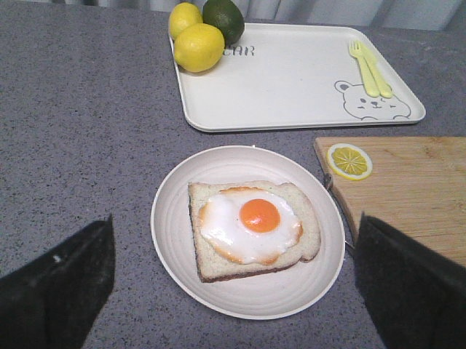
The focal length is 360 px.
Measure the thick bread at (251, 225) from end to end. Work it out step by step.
Actual size ~ 13.3 cm
Opposite edges: (193, 233), (316, 217)
Size in the image = sqrt((316 - 193)**2 + (233 - 217)**2) = 124 px
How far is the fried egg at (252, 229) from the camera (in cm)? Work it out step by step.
Actual size ~ 9.0 cm
Opposite edges: (221, 190), (276, 258)
Size in the image = sqrt((276 - 221)**2 + (258 - 190)**2) = 87 px
Distance from the camera = focal length * actual size / size in the image = 360 * 9.0 / 87 = 37.2 cm
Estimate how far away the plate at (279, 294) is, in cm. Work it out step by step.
Actual size ~ 19.5 cm
Opposite edges: (159, 188), (336, 276)
Size in the image = sqrt((336 - 159)**2 + (276 - 188)**2) = 198 px
Distance from the camera = focal length * actual size / size in the image = 360 * 19.5 / 198 = 35.5 cm
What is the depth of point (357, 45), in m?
0.671
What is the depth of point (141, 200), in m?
0.389
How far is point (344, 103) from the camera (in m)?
0.559
